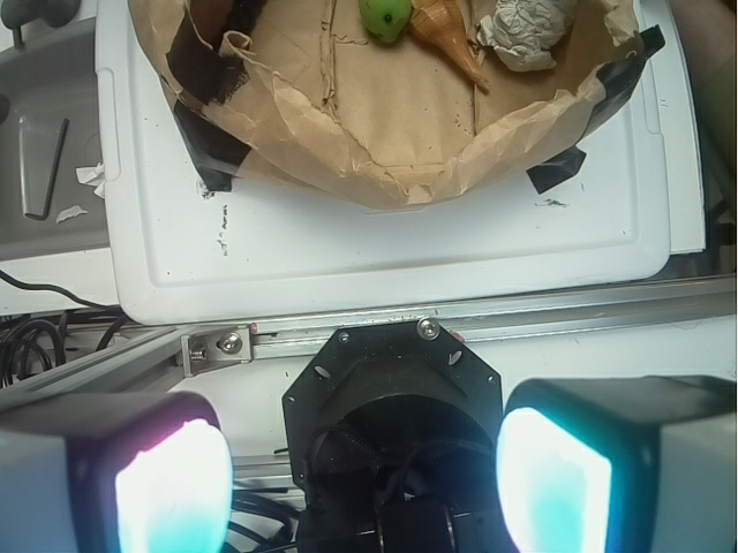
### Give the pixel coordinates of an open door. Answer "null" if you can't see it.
null

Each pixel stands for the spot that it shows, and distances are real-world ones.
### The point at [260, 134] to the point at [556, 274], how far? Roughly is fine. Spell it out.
twenty-three centimetres

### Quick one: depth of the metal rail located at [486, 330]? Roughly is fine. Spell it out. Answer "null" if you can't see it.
twenty-nine centimetres

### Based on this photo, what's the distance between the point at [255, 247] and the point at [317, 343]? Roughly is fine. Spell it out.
nine centimetres

